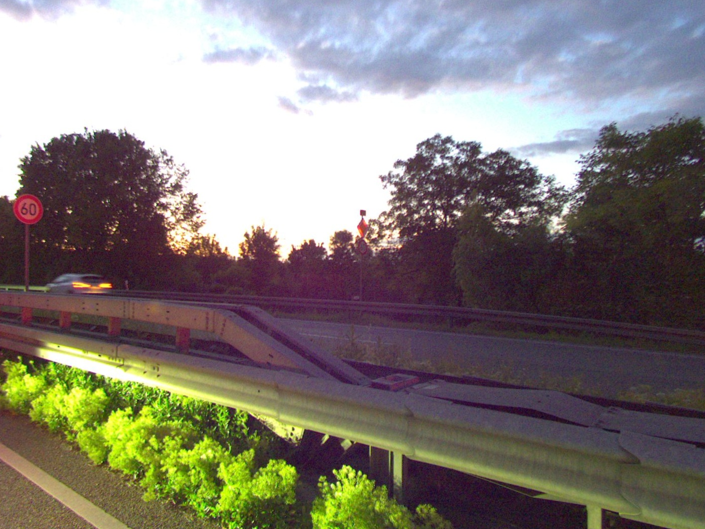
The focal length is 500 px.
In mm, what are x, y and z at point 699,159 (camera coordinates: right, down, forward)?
(10313, -3054, 16142)

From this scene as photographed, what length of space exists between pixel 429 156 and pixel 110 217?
21486mm

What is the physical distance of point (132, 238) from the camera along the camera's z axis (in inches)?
1394

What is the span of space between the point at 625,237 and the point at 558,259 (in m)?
2.35

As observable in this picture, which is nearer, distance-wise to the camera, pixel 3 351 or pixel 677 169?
pixel 3 351

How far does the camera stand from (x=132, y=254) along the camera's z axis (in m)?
33.2

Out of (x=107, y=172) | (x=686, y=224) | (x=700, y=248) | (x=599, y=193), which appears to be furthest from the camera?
(x=107, y=172)

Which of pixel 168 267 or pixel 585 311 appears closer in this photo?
pixel 585 311

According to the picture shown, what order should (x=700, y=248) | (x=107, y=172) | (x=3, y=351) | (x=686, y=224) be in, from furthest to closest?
(x=107, y=172) > (x=700, y=248) > (x=686, y=224) > (x=3, y=351)

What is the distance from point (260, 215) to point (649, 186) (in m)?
31.3

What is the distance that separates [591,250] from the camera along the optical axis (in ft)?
57.7

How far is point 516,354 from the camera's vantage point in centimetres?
1092

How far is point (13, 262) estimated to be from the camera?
43779 mm

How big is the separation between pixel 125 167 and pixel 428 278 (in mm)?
24098

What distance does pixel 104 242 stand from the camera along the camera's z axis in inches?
1270

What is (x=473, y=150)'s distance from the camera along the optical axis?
112 ft

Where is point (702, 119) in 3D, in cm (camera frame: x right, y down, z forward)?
(873, -356, 1355)

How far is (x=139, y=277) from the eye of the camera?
112 feet

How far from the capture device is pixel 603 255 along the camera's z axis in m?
17.6

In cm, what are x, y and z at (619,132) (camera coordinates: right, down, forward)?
(869, -423, 1743)

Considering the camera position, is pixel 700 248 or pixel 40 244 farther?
pixel 40 244

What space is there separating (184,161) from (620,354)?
31602 mm

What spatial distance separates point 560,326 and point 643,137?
239 inches
